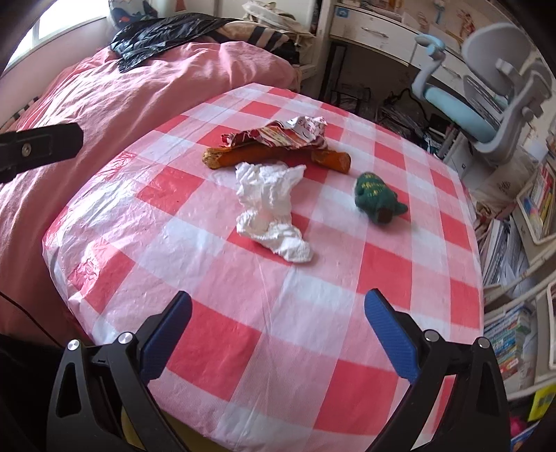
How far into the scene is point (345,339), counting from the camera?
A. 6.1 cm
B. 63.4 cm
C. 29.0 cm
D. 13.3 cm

D. 13.3 cm

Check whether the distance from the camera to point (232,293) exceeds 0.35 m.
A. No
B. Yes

A. No

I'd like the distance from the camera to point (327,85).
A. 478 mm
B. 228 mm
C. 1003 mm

C. 1003 mm

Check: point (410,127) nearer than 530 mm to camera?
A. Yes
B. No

B. No

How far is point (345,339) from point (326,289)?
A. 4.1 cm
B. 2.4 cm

A. 4.1 cm

